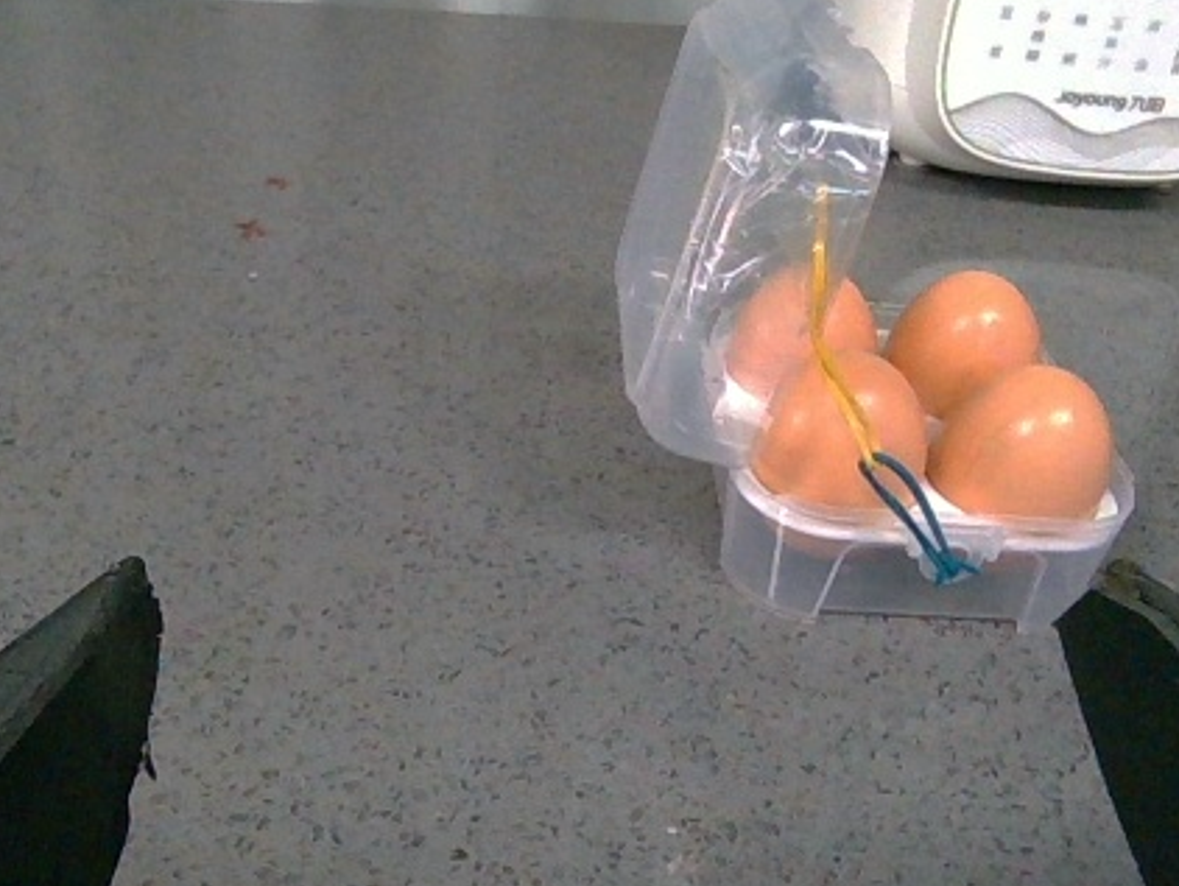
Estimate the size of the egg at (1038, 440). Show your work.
Real size ~ 3.9 cm
Edges: (941, 436), (1114, 444)
Size in the image = sqrt((1114 - 941)**2 + (444 - 436)**2) = 173 px
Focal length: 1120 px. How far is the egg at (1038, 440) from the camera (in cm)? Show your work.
Distance from the camera = focal length * real size / size in the image = 1120 * 3.9 / 173 = 25.2 cm
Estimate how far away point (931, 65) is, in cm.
48.1
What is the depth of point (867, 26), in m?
0.515
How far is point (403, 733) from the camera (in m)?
0.242
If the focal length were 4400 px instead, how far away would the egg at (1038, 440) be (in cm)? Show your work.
Distance from the camera = focal length * real size / size in the image = 4400 * 3.9 / 173 = 99.2 cm
